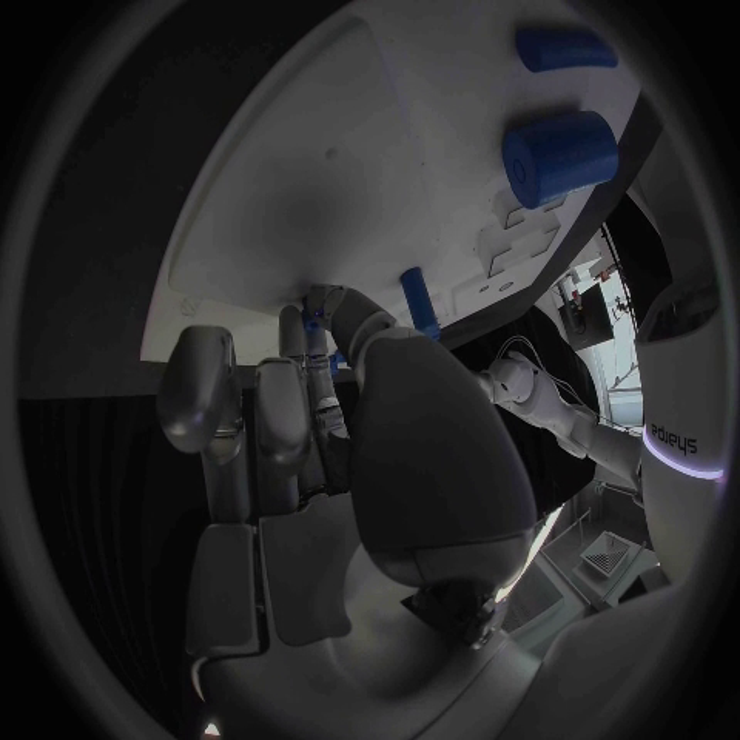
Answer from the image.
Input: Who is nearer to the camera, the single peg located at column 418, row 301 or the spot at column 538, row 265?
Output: The single peg located at column 418, row 301.
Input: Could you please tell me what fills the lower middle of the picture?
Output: A grey robotic hand
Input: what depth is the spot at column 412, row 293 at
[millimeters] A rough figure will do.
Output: 132 mm.
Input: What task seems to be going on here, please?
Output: The robot seems to be handling a small blue piece with its fingertips over the work surface.
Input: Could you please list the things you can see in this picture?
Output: A robotic hand, several blue cylindrical pieces, a pale work surface with cut-out shapes, and a white robot body with another arm are in view.
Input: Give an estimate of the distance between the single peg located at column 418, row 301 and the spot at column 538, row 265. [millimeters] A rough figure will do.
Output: 254 mm.
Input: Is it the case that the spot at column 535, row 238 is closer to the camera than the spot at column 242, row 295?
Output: No.
